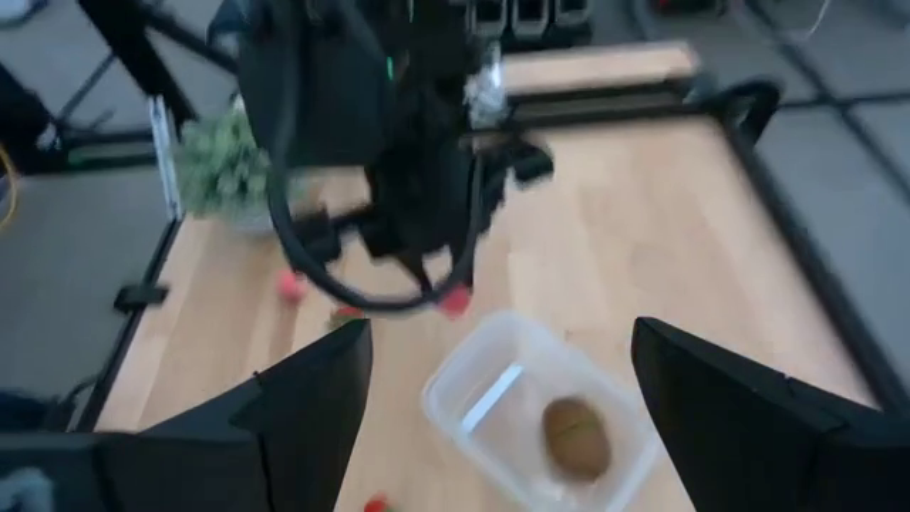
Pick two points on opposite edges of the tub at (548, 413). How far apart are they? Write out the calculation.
Physical span ≈ 12.4 cm
Edges: (495, 483), (591, 363)
Span in the image = √((591 − 495)² + (483 − 363)²) = 154 px
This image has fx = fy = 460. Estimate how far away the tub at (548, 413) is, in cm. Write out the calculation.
Depth = focal length × physical span / span in the image = 460 × 12.4 / 154 = 37.0 cm
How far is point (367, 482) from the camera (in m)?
0.394
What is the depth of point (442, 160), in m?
0.243
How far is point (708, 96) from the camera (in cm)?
62.3
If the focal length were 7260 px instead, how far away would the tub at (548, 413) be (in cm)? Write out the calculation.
Depth = focal length × physical span / span in the image = 7260 × 12.4 / 154 = 584.6 cm
